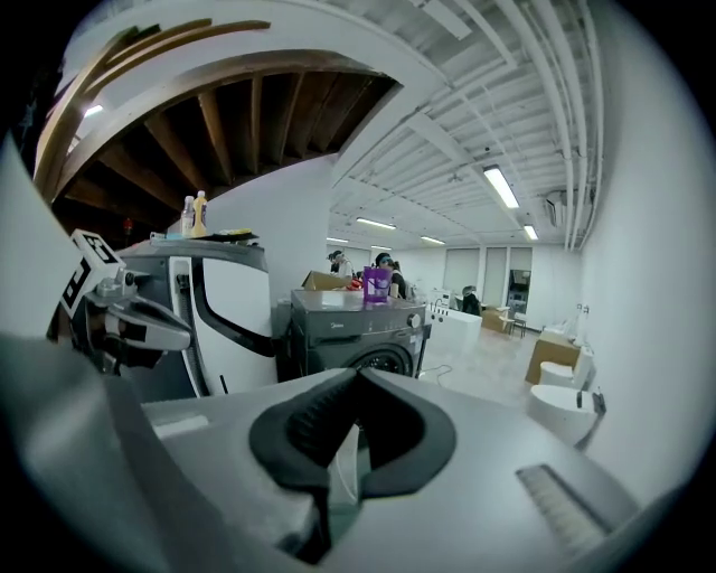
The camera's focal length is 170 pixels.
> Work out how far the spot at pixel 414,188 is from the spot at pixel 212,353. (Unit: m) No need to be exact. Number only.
3.4
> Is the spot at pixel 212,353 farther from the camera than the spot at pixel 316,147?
no
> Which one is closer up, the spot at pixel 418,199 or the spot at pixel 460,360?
spot at pixel 460,360
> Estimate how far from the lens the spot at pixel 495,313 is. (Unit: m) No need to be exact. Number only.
3.7
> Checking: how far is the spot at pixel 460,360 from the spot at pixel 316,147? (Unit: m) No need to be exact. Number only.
3.6
